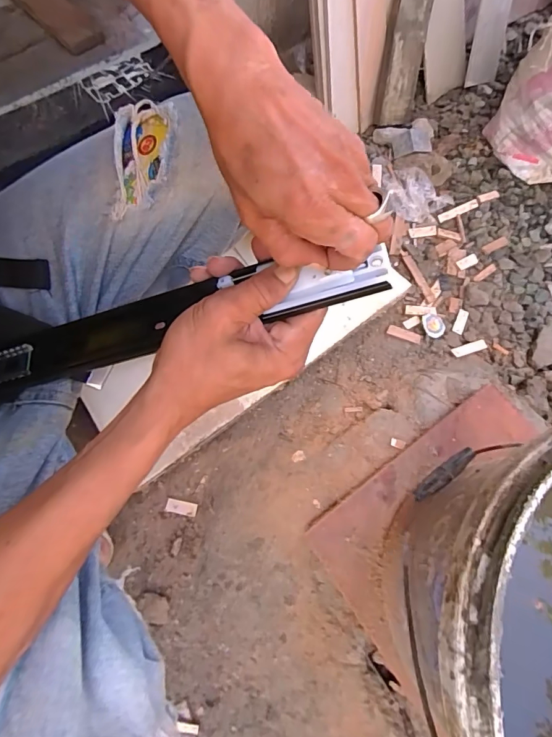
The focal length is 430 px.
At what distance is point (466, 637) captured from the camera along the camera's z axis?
0.251m

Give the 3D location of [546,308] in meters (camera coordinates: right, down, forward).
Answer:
(0.457, -0.110, 0.700)

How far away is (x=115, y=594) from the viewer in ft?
1.114

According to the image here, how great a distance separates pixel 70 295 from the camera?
347mm

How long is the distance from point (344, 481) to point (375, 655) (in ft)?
0.626

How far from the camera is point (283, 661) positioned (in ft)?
1.819

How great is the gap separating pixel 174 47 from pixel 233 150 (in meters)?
0.065

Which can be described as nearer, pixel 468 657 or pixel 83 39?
pixel 468 657

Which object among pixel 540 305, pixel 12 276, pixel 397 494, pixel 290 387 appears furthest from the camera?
pixel 540 305

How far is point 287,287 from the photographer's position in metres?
0.274

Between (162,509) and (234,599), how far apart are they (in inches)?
5.67

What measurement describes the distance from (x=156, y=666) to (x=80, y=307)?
263mm

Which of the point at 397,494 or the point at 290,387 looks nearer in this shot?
the point at 397,494

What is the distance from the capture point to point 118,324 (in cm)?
33.5

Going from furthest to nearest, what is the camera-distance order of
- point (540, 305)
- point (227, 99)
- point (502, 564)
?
point (540, 305) → point (502, 564) → point (227, 99)

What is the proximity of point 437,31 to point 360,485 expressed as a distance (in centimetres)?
80.7

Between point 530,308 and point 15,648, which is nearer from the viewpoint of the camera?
point 15,648

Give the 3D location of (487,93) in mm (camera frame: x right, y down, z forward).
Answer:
(431, -564, 776)

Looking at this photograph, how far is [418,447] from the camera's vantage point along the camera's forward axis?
0.576 metres

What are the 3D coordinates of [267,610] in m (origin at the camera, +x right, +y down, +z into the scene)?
(-0.008, 0.276, 0.561)

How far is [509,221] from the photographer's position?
2.400ft

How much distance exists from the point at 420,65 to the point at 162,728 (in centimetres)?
95.7

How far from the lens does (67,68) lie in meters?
0.730
